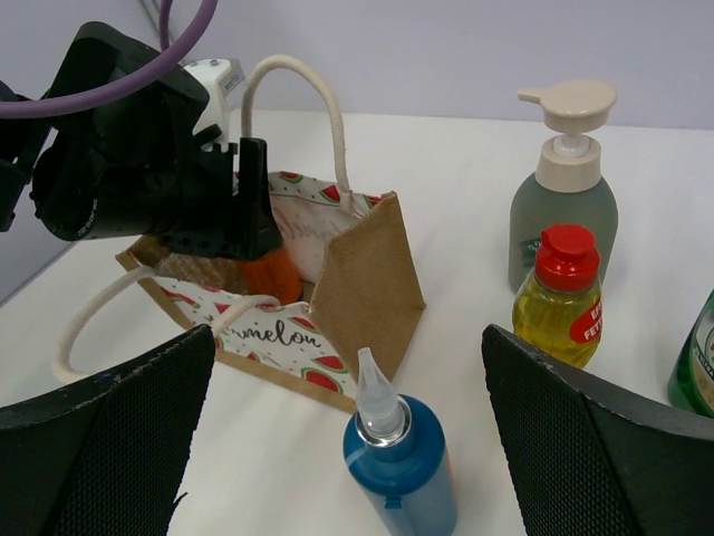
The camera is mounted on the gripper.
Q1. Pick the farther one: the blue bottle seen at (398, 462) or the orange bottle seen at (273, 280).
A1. the orange bottle

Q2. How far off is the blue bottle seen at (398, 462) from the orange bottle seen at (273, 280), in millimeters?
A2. about 278 mm

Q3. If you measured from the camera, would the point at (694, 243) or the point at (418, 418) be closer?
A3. the point at (418, 418)

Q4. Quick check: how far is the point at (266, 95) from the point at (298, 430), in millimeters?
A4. about 686 mm

